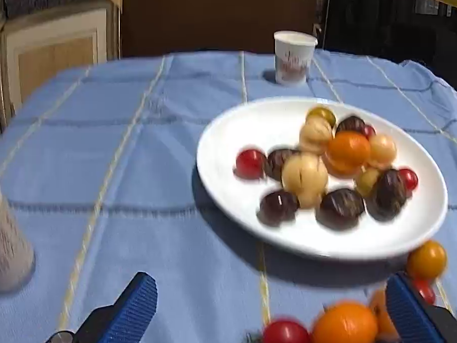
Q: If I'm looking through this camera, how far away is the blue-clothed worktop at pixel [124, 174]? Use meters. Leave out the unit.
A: 0.304
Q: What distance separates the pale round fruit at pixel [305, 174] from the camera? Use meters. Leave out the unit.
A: 0.259
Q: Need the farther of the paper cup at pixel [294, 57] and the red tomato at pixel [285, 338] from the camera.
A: paper cup
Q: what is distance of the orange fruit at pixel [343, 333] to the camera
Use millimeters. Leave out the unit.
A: 167
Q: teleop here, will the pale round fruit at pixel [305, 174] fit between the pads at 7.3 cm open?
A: Yes
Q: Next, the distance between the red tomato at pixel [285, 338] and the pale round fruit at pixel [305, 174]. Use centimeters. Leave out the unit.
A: 13.6
